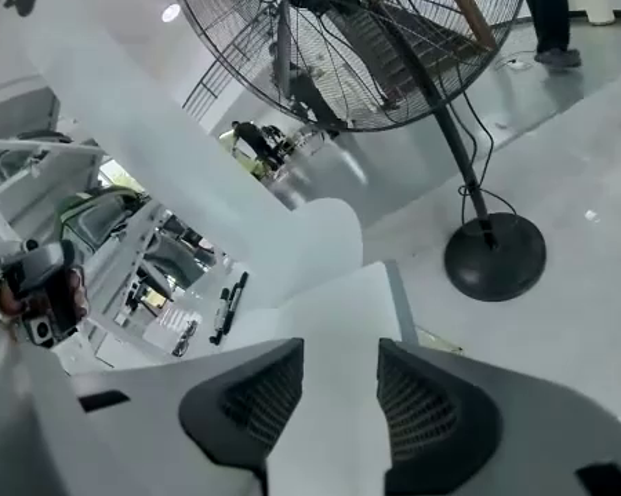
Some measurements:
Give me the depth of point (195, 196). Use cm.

68.2 cm

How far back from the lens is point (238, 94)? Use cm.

467.2 cm

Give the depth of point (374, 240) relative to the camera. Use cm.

97.2 cm

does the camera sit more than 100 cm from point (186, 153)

Nope

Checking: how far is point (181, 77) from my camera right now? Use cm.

423.8 cm

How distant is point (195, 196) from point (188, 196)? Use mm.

26 mm

